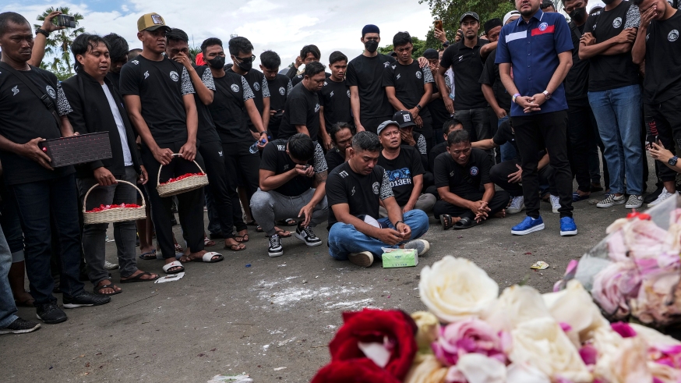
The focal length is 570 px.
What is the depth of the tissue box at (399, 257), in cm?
523.4
